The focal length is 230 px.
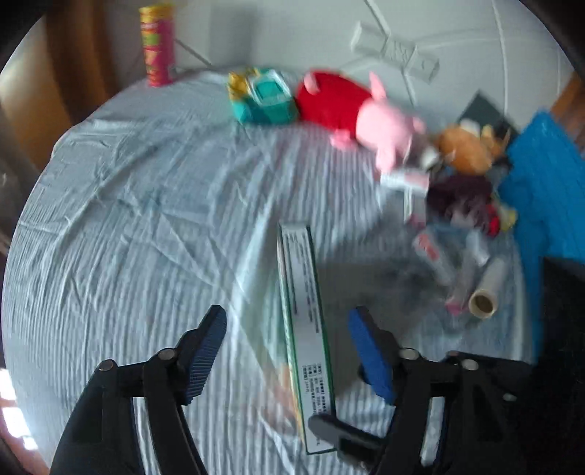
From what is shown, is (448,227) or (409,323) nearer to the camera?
(409,323)

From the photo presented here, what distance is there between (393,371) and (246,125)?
0.34 metres

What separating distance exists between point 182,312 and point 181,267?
0.04 metres

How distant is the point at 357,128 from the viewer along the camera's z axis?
269 millimetres

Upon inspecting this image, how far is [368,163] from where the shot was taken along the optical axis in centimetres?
30.4

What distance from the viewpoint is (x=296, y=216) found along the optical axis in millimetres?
242

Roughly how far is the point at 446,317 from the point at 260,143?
334mm

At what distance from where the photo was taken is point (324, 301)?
20.8cm

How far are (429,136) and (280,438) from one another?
1.640ft

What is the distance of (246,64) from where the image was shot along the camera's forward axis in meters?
0.42

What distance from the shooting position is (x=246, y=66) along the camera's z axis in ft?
1.36

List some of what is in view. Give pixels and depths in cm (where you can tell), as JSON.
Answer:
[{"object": "brown plush", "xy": [463, 148], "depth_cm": 27.2}, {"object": "teal pack", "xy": [265, 97], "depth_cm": 29.7}, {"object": "blue bin", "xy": [548, 197]}, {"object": "paper roll", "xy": [485, 296]}, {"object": "striped blue cloth", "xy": [139, 227], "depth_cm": 20.4}, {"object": "chip can", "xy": [157, 44]}]

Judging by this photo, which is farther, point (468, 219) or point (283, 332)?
point (468, 219)

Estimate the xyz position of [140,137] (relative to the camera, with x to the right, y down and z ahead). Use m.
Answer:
(-0.225, -0.170, 0.257)

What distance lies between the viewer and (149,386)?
0.05 meters

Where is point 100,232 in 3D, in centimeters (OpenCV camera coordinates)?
(-21.5, -2.0, 19.1)

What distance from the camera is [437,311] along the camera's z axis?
0.737ft

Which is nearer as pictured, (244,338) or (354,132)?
(244,338)
